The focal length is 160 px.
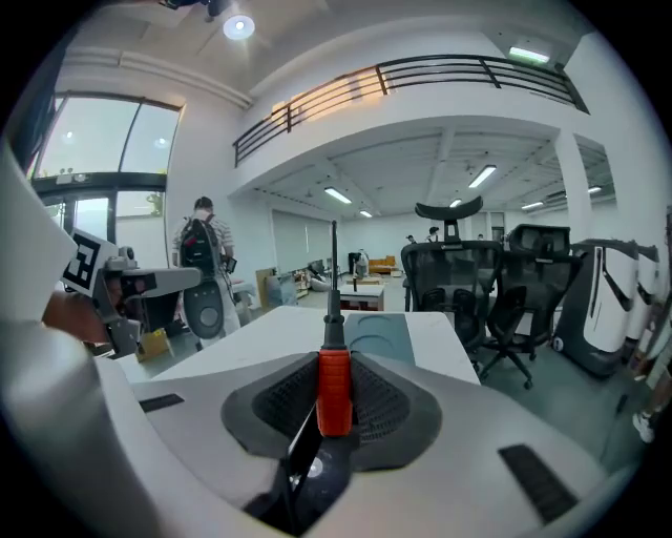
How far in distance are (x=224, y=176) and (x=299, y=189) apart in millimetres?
1773

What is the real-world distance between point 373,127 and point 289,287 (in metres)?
3.498

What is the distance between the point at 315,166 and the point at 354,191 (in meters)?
1.613

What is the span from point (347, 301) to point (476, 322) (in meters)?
1.608

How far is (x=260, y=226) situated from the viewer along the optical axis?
3.531m

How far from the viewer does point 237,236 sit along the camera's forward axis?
298.8cm

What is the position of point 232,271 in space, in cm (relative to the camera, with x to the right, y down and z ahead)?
(-88.0, -1.4, 120.7)

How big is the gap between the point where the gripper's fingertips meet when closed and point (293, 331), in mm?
447

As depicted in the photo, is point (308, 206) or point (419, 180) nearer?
point (419, 180)

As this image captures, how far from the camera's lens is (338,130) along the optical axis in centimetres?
152.4

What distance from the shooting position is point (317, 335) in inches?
18.70

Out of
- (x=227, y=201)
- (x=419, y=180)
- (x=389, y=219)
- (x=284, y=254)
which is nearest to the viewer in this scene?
(x=227, y=201)

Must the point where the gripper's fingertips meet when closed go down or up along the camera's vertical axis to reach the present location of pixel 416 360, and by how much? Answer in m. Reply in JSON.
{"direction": "down", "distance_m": 0.145}

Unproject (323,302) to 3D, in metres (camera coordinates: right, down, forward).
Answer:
(-0.334, 0.782, 4.235)

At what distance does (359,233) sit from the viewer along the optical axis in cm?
647.3

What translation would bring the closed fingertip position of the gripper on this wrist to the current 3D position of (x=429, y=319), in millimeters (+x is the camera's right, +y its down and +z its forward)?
(319, 102, 365)

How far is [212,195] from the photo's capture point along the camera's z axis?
2377 millimetres

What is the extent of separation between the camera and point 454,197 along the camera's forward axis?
4.230 m

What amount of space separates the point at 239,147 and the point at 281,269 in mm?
3172

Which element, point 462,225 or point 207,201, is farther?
point 462,225

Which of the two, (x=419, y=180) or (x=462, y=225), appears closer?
(x=419, y=180)

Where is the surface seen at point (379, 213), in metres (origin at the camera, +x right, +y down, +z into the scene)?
(1.680, -2.306, 5.814)

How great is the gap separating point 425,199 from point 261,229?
4950 mm

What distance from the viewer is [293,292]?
395.5cm

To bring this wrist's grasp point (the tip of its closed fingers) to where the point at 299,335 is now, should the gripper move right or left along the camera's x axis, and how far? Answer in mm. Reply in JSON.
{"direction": "left", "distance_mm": 110}

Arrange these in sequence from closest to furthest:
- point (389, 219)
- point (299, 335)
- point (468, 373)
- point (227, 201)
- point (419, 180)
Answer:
point (468, 373)
point (299, 335)
point (227, 201)
point (419, 180)
point (389, 219)

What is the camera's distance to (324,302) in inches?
166.40
